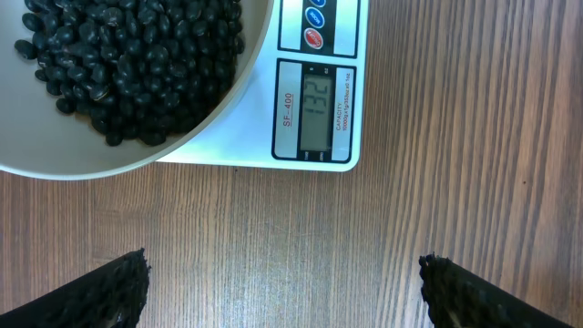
offset fingertips→the white bowl at [53, 148], gripper frame, all three axes
In millimeters, please. Use signs: + is left and up and forward. Answer: [117, 16, 62]
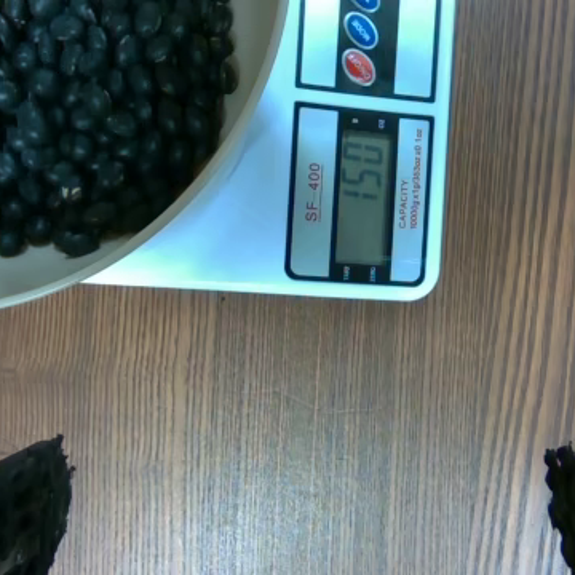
offset fingertips→the scale at [315, 224], gripper frame, all three axes
In millimeters, please. Count left and up and forward as positive. Answer: [2, 7, 119]
